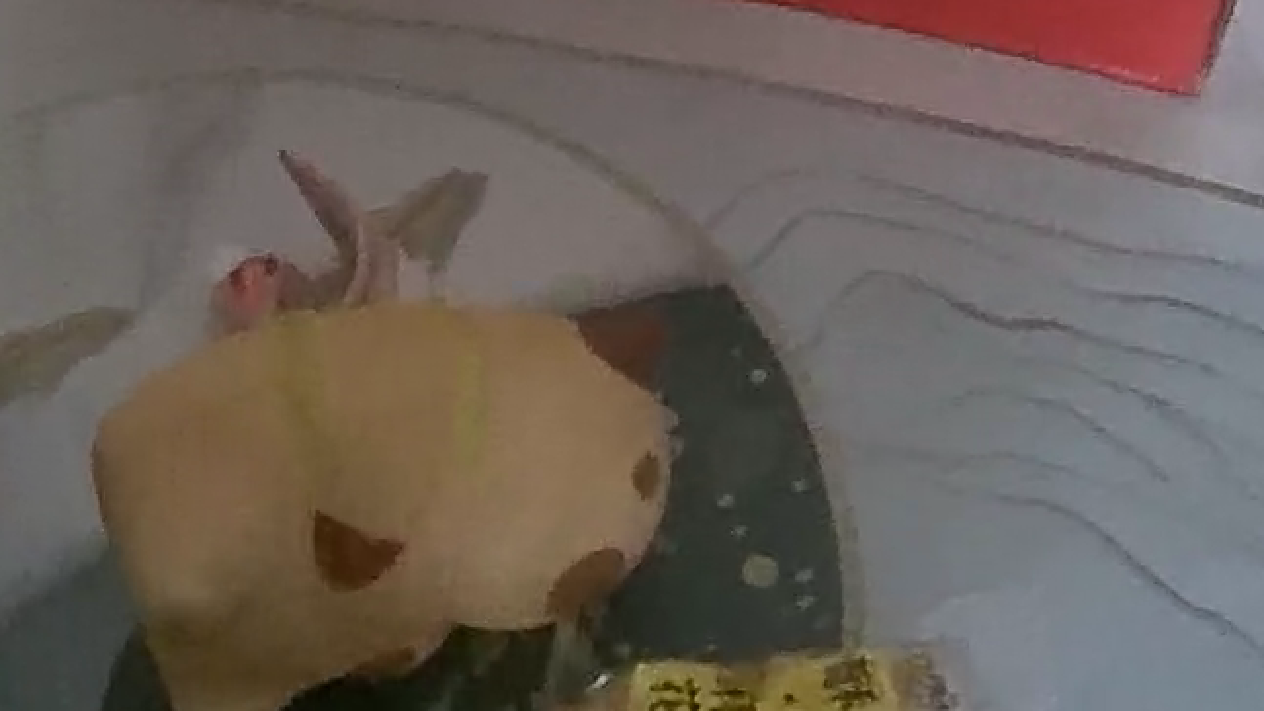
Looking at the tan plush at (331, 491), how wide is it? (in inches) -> 1.7 inches or so.
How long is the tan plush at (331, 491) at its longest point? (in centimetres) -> close to 6.9 centimetres
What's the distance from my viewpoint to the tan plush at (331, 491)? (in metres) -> It's about 0.164 metres away.
